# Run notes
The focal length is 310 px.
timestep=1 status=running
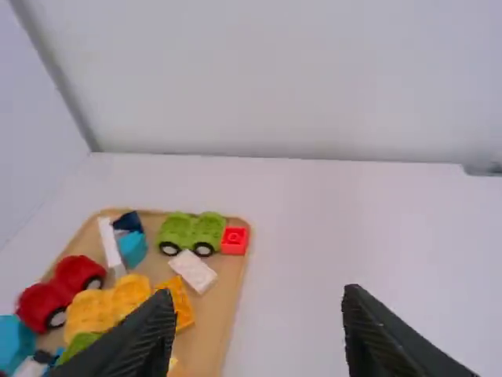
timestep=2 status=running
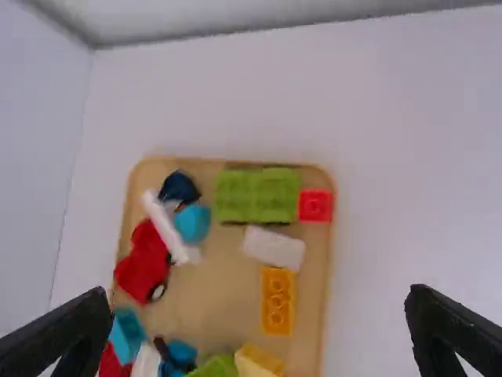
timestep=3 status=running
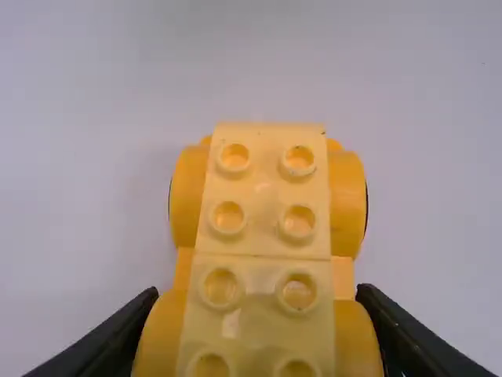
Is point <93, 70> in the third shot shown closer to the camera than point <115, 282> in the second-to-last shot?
Yes

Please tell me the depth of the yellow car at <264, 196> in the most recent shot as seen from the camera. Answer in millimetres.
76 mm

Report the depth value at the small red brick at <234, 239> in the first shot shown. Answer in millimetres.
420 mm

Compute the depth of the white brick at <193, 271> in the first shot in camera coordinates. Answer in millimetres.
388 mm

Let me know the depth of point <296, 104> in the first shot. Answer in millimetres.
529 mm

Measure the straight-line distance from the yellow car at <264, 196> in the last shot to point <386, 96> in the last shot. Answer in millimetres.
94 mm

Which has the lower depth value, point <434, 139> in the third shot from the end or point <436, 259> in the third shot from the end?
Point <436, 259> in the third shot from the end

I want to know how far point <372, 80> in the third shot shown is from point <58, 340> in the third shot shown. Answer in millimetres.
162 mm

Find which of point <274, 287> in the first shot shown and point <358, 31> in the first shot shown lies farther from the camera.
Point <358, 31> in the first shot shown

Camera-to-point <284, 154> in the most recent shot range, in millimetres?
79 mm

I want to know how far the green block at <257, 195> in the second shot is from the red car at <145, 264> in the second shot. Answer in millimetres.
156 mm

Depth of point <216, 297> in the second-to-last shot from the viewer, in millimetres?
349 mm

